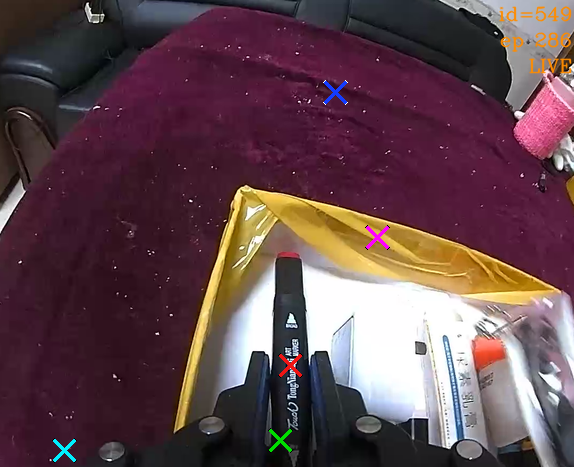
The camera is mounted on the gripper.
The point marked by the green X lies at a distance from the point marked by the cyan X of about 93 mm.
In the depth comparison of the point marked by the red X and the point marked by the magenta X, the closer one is the point marked by the red X.
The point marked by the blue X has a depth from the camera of 325 mm.
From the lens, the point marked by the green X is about 92 mm away.
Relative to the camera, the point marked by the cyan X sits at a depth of 89 mm.
